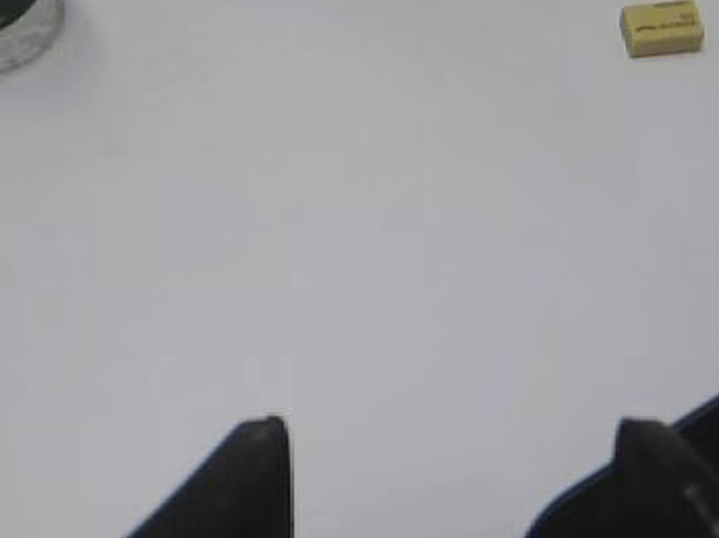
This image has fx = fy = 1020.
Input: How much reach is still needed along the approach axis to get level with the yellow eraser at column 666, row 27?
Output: Ignoring sideways offset, the yellow eraser at column 666, row 27 is ahead of the fingertips along the approach axis by 34.2 cm.
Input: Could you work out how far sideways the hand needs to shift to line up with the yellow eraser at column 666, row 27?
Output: To be in line with the yellow eraser at column 666, row 27, the fingertips should slide 9.9 cm to the right.
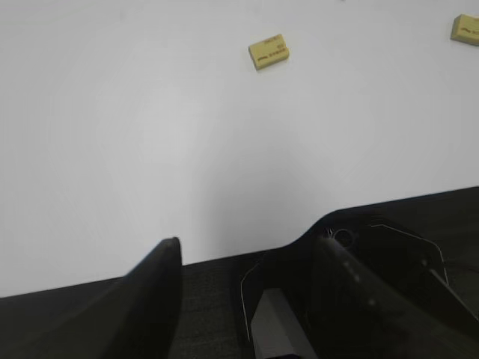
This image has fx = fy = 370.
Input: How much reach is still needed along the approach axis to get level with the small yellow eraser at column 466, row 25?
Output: Ignoring sideways offset, the small yellow eraser at column 466, row 25 is ahead of the fingertips along the approach axis by 26.8 cm.
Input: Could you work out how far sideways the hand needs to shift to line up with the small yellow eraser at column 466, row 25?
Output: To be in line with the small yellow eraser at column 466, row 25, the fingertips should slide 20.5 cm to the right.
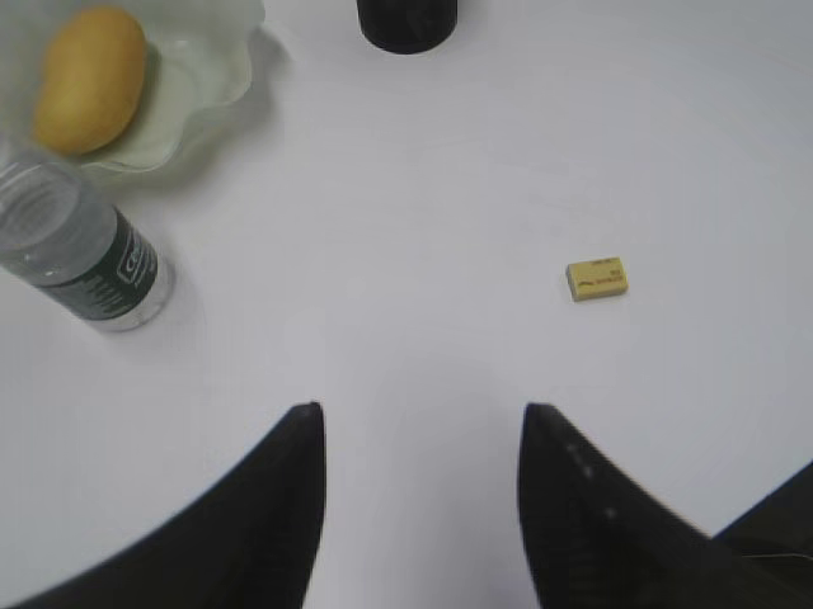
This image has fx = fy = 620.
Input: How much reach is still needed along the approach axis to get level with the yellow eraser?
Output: Ignoring sideways offset, the yellow eraser is ahead of the fingertips along the approach axis by 25.4 cm.
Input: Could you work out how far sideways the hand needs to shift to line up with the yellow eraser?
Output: To be in line with the yellow eraser, the fingertips should slide 11.0 cm to the right.
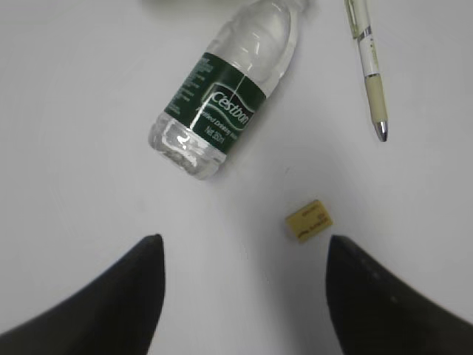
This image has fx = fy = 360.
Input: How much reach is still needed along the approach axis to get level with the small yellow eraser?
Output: Ignoring sideways offset, the small yellow eraser is ahead of the fingertips along the approach axis by 15.7 cm.
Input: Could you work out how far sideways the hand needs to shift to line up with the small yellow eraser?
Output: To be in line with the small yellow eraser, the fingertips should slide 5.6 cm to the right.
